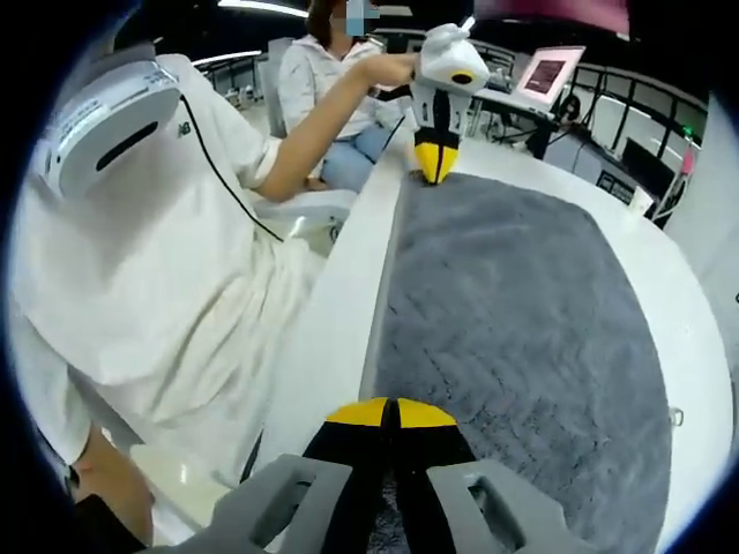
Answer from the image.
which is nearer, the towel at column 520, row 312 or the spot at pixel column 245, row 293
the towel at column 520, row 312
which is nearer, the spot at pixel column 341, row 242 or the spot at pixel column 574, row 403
the spot at pixel column 574, row 403
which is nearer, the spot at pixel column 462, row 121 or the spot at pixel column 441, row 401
the spot at pixel column 441, row 401
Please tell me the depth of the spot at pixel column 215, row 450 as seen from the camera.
~0.154 m
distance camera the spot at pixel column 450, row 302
~0.175 m
